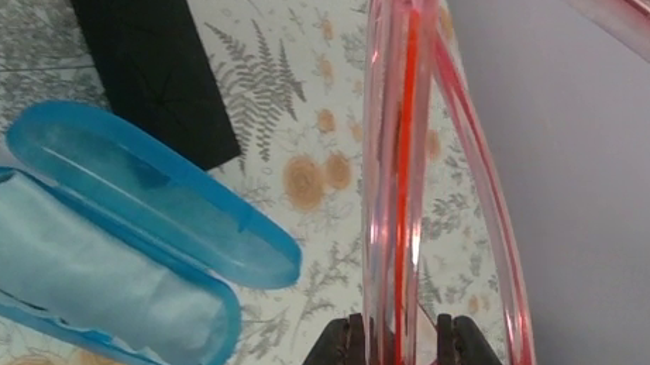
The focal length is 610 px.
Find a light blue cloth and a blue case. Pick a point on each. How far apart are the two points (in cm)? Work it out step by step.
Light blue cloth: pixel (34, 257), depth ≈ 27.7 cm
Blue case: pixel (121, 179), depth ≈ 28.5 cm
Difference in the image plane ≈ 5.1 cm
Depth difference = 28.5 - 27.7 = 0.8 cm
Total distance = √(difference in the image plane² + depth difference²) = √(5.1² + 0.8²) = 5.2 cm
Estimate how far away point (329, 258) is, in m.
0.447
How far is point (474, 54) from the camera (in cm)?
72.2
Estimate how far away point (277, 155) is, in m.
0.425
